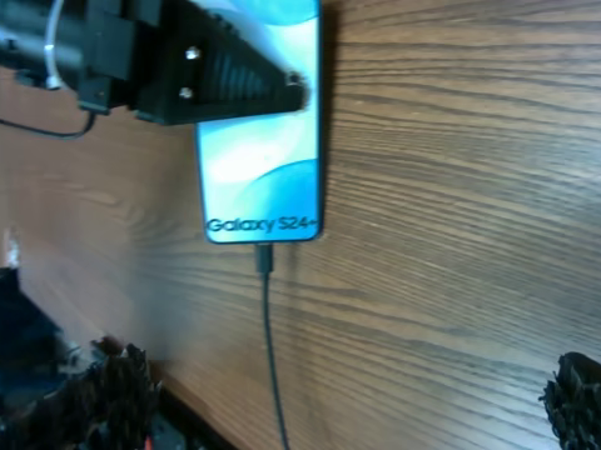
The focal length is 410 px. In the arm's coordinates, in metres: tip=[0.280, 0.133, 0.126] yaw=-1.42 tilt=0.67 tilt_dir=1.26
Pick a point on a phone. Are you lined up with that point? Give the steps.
Phone: at (259, 158)
Spot straight below the gripper: (519, 259)
Gap right in the picture ≈ -0.152 m
Gap up in the picture ≈ 0.050 m
Picture right, in the arm's axes = (cos(yaw), sin(yaw)) = (cos(-1.42), sin(-1.42)) = (0.150, -0.989)
Picture up, in the arm's axes = (-sin(yaw), cos(yaw)) = (0.989, 0.150)
Move = gap right × picture right + gap up × picture up = -0.152 × (0.150, -0.989) + 0.050 × (0.989, 0.150) = (0.027, 0.158) m
Goal = tip + move = (0.280, 0.133) + (0.027, 0.158) = (0.307, 0.291) m
Distance to move = √(0.027² + 0.158²) = 0.160 m
Lined up (within 0.02 m)? 0.160 ≥ 0.02, so no
